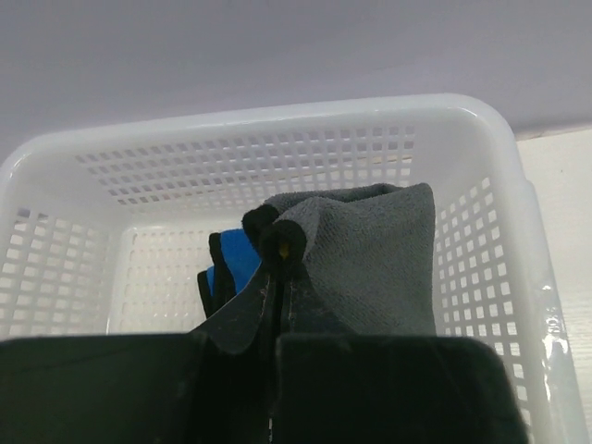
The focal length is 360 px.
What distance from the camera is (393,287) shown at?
0.528 ft

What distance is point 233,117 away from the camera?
0.235m

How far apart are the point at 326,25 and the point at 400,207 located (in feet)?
0.344

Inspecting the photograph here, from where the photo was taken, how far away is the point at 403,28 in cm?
19.5

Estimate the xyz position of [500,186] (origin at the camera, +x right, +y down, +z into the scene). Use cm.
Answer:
(11.0, -2.2, 19.6)

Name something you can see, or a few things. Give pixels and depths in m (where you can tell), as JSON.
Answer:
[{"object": "dark navy-grey towel", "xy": [370, 260], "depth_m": 0.152}, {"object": "white mesh basket", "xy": [278, 115]}, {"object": "bright blue towel", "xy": [236, 264], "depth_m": 0.265}]

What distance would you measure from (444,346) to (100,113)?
10.58 inches

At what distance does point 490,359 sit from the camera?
0.106 ft

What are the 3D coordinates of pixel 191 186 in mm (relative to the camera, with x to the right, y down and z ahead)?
(-88, -34, 297)

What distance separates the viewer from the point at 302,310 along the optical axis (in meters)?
0.090

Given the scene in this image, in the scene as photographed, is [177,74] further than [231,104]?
No

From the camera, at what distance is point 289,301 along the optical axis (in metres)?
0.098

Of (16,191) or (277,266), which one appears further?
(16,191)

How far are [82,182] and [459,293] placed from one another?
294mm

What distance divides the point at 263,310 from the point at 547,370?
5.97 inches

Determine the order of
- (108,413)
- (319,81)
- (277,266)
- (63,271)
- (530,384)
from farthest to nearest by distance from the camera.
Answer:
(63,271)
(319,81)
(530,384)
(277,266)
(108,413)

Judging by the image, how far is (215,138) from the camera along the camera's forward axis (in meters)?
0.242

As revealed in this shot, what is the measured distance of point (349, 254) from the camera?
143 millimetres
